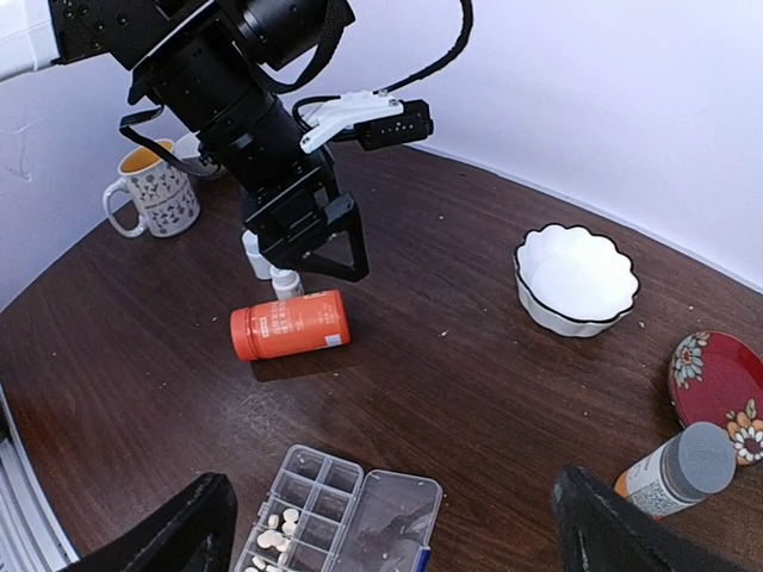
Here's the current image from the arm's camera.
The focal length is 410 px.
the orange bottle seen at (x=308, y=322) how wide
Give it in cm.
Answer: 5.0 cm
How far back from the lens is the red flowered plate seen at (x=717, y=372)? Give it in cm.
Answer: 32.6 cm
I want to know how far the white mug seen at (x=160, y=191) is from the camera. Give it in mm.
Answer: 469 mm
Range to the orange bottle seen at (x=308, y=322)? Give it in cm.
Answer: 35.9 cm
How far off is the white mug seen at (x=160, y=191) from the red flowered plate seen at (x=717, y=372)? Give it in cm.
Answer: 70.4 cm
